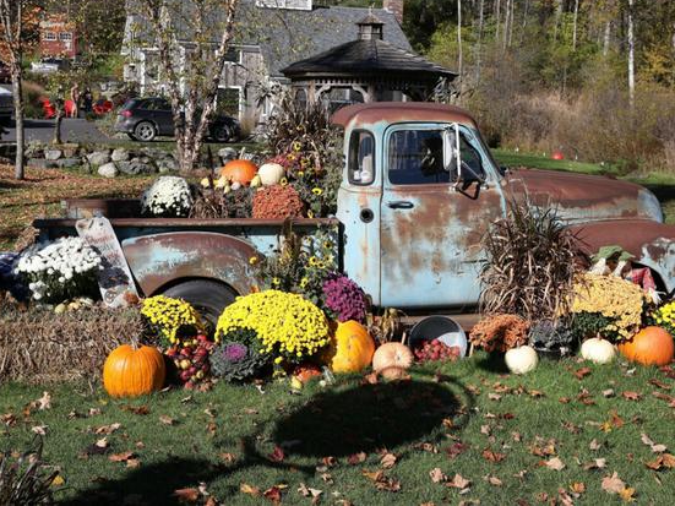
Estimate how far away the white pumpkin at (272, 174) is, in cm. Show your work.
Edges: (257, 174), (284, 174)
True size ~ 24.4 cm
Apparent size = 284 - 257 = 27 px
Focal length ~ 840 px
Distance from the camera = focal length * true size / apparent size = 840 * 24.4 / 27 = 759.1 cm
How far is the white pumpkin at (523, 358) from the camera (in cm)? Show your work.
Edges: (504, 359), (538, 359)
True size ~ 26.0 cm
Apparent size = 538 - 504 = 34 px
Distance from the camera = focal length * true size / apparent size = 840 * 26.0 / 34 = 642.4 cm
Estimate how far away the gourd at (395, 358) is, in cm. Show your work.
Edges: (372, 358), (413, 357)
True size ~ 30.6 cm
Apparent size = sqrt((413 - 372)**2 + (358 - 357)**2) = 41 px
Distance from the camera = focal length * true size / apparent size = 840 * 30.6 / 41 = 626.9 cm
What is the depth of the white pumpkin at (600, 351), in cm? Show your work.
Edges: (579, 351), (616, 351)
True size ~ 28.6 cm
Apparent size = 616 - 579 = 37 px
Distance from the camera = focal length * true size / apparent size = 840 * 28.6 / 37 = 649.3 cm
